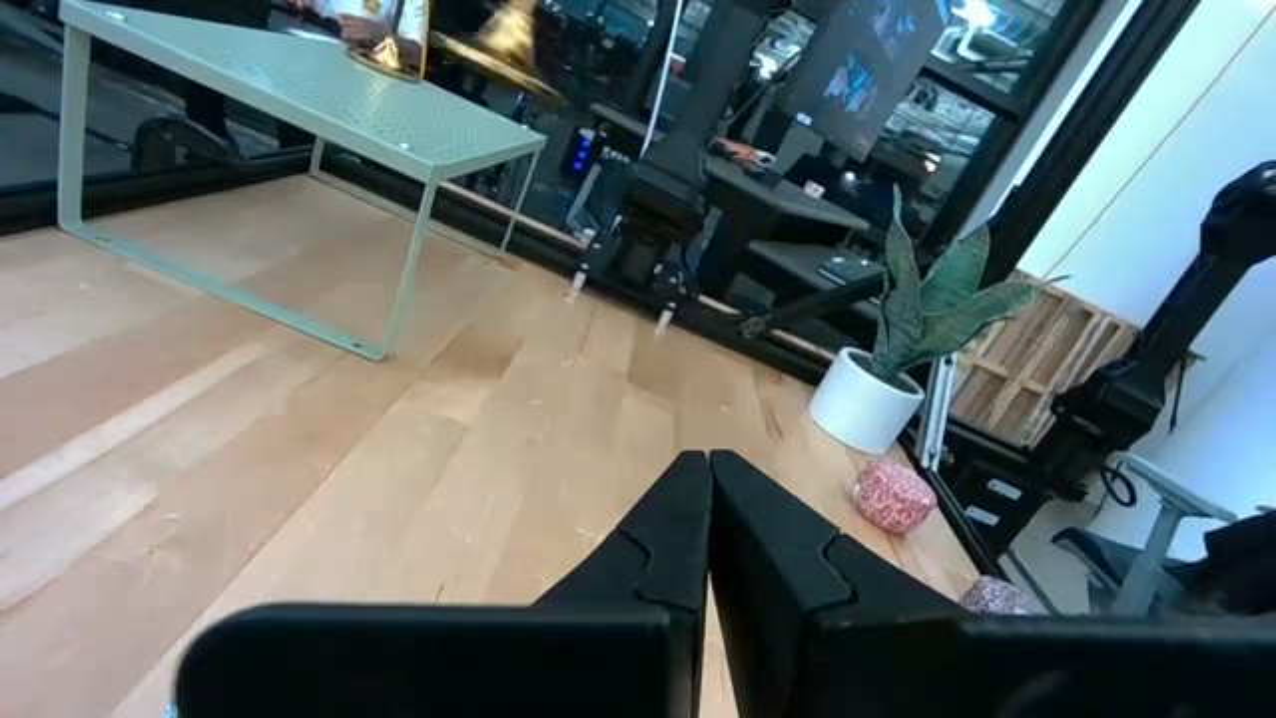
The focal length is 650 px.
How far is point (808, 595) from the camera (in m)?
0.060
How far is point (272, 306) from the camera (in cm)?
42.5
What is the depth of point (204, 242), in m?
0.461
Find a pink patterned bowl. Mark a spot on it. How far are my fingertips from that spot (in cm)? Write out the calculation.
Where the fingertips would meet: pixel (703, 478), depth: about 11.0 cm
Pink patterned bowl: pixel (892, 497), depth: about 51.8 cm
Ahead = object depth - fingertip depth = 51.8 - 11.0 = 40.8 cm
Right of the fingertips: about 19.0 cm
Down from the fingertips: about 8.7 cm
Total distance = sqrt(ahead^2 + right^2 + down^2) = sqrt(40.8^2 + 19.0^2 + 8.7^2) = 45.8 cm
